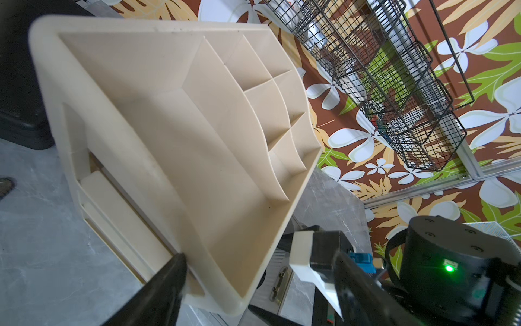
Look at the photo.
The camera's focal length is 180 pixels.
| shift to point the gripper at the beige organiser at x=181, y=100 | 7.4 cm to the left, 5.8 cm up. |
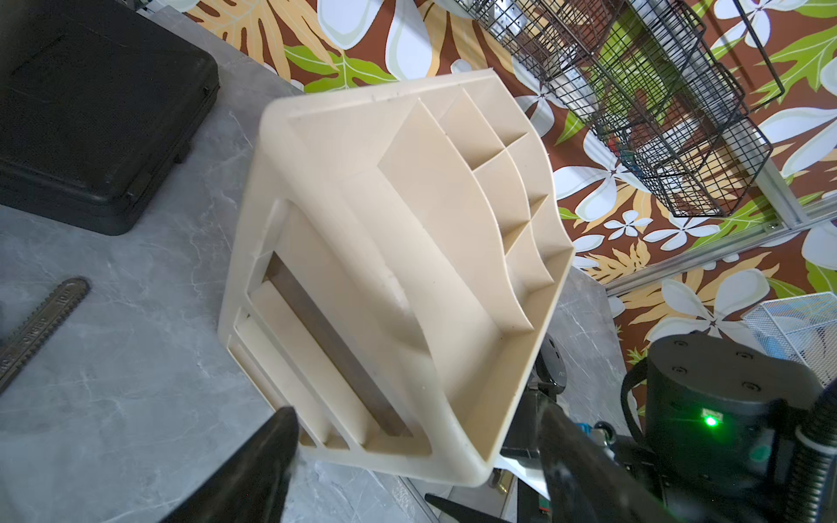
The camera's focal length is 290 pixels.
| shift to point the gripper at the black case at x=109, y=88 | 29.5 cm to the left, 9.8 cm up. |
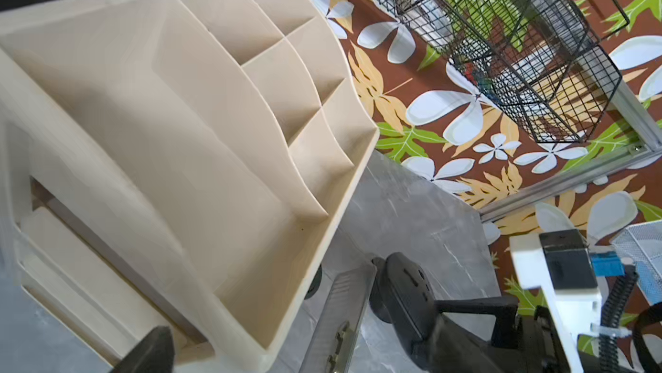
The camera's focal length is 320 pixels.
| shift to point the gripper at the beige organiser at x=177, y=132 | 7.5 cm to the left, 1.6 cm up. |
